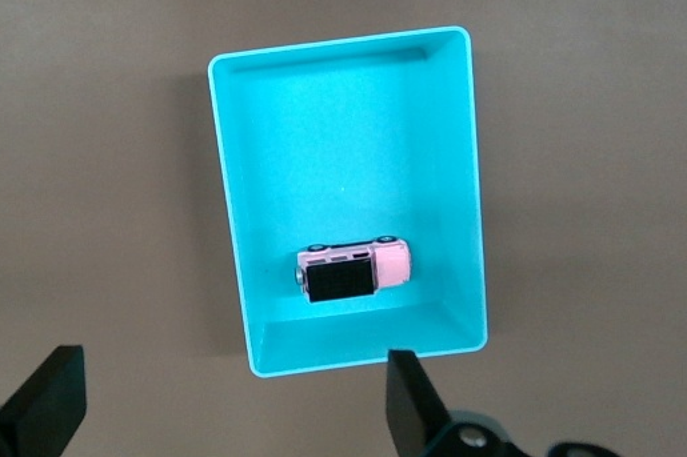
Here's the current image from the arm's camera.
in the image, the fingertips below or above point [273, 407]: above
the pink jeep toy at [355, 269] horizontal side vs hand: right
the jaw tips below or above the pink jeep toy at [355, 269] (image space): below
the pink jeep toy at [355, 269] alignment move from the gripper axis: right: 10 centimeters / down: 9 centimeters
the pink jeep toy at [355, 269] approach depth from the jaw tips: 38 centimeters
